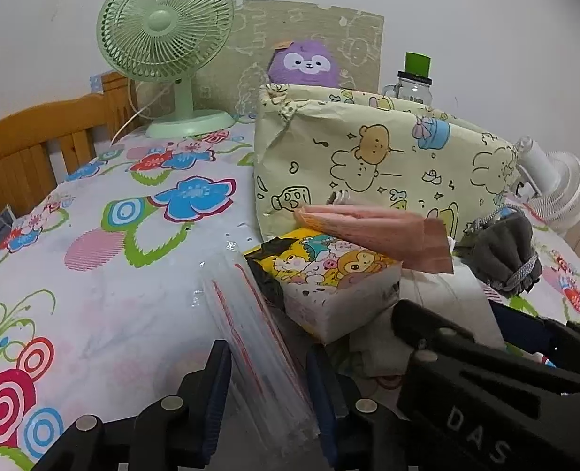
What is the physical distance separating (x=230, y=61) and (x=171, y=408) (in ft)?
2.205

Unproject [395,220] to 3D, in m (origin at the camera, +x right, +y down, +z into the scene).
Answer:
(0.056, -0.009, 0.146)

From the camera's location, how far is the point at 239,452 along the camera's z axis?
3.56 inches

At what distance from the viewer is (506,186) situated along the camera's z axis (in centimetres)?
18.4

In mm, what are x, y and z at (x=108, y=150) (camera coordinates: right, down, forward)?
(-313, -162, 423)

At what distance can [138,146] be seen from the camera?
431mm

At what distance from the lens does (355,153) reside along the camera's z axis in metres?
0.162

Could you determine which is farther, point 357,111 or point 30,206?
point 30,206

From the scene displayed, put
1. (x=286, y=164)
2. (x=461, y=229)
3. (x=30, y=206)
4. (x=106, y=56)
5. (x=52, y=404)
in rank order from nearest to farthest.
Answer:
1. (x=52, y=404)
2. (x=286, y=164)
3. (x=461, y=229)
4. (x=106, y=56)
5. (x=30, y=206)

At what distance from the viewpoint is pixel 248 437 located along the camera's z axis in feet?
0.315

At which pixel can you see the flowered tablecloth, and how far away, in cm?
[85, 276], 16.7 cm

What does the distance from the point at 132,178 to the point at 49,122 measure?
1.734 feet

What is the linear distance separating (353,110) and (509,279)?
0.162m

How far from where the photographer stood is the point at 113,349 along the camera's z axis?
12.3cm

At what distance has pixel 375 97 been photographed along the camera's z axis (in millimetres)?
285

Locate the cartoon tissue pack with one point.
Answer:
(329, 285)

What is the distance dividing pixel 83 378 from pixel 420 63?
667 mm

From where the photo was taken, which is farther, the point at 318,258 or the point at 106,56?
the point at 106,56

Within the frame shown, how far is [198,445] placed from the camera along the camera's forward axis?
0.055m
